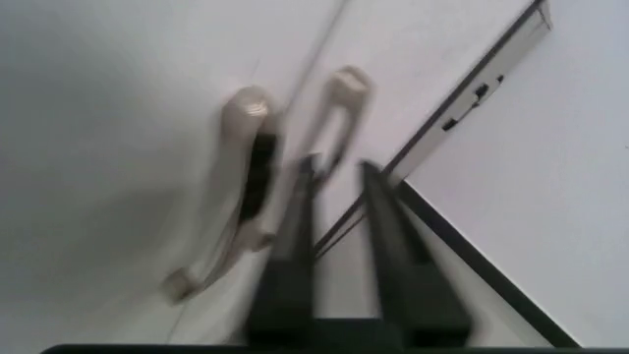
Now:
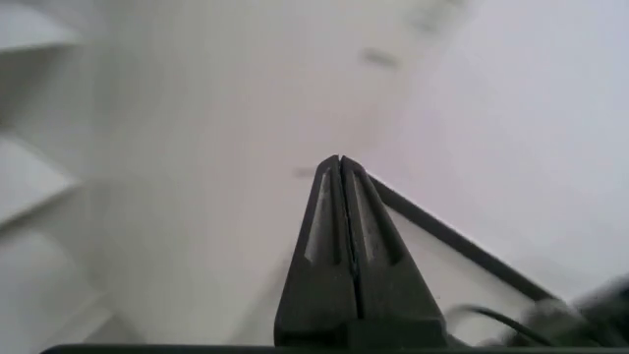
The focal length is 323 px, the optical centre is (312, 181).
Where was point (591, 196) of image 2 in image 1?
out of view
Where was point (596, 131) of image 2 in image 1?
out of view
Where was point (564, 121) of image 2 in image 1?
out of view
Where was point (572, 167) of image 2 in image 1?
out of view
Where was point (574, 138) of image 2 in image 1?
out of view
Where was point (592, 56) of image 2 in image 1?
out of view
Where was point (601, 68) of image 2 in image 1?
out of view
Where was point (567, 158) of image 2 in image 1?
out of view
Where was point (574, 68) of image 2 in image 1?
out of view
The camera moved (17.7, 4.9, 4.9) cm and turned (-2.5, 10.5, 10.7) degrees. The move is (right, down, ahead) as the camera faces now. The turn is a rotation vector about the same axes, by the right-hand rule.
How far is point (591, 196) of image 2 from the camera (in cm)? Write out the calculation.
In image 1: out of view, so can't triangulate
Depth ~ 39.0 cm
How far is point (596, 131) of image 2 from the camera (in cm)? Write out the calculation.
In image 1: out of view, so can't triangulate
Depth ~ 36.9 cm
